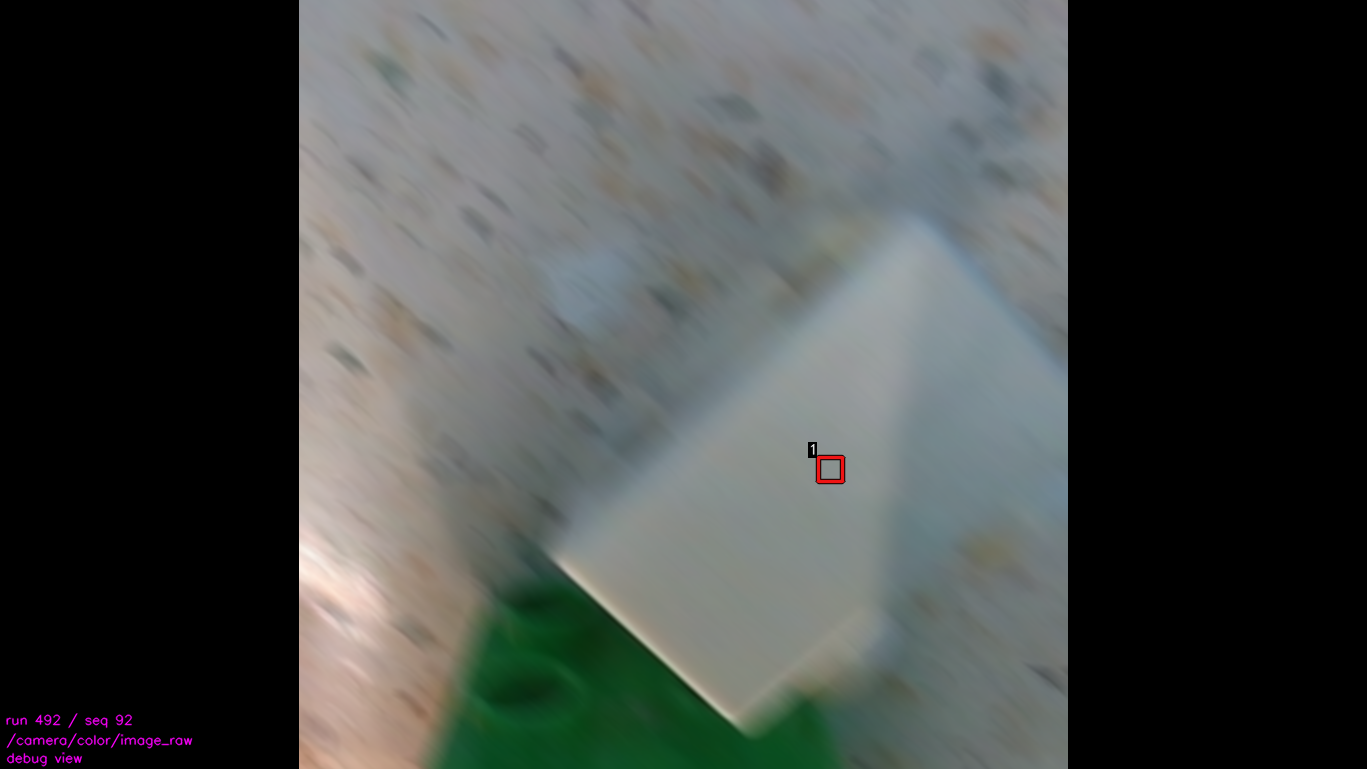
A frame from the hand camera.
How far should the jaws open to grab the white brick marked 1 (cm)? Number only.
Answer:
3.1
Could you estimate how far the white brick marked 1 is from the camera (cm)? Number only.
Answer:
5.7
